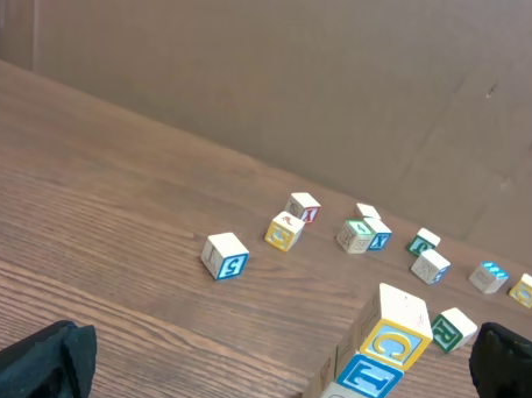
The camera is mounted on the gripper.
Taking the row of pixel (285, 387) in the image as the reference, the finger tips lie above it.
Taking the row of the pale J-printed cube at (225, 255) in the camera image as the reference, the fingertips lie below it.
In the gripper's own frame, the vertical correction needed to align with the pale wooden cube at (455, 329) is 19.8 cm down.
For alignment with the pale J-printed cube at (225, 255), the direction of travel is left.
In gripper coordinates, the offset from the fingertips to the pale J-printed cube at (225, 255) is 3.9 cm left, 11.3 cm down and 21.5 cm forward.
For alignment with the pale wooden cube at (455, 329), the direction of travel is right.
